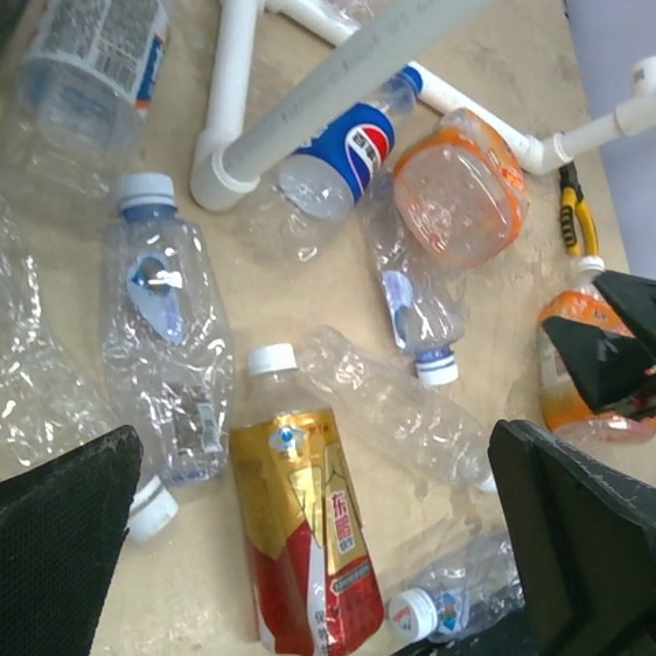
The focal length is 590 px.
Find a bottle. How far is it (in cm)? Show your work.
Pixel: (321, 614)
Edge pixels: (242, 510), (353, 493)
Size in pixels = sqrt((353 - 242)**2 + (510 - 493)**2) = 112 px
Physical size ~ 6.7 cm
Depth = focal length * physical size / size in pixels = 590 * 6.7 / 112 = 35.3 cm
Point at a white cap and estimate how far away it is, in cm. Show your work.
Pixel: (410, 608)
Edge pixels: (391, 626), (434, 604)
Size in pixels = sqrt((434 - 391)**2 + (626 - 604)**2) = 48 px
Physical size ~ 3.4 cm
Depth = focal length * physical size / size in pixels = 590 * 3.4 / 48 = 41.8 cm
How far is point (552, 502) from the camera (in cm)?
10.8
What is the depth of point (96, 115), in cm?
30.1
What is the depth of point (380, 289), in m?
0.485
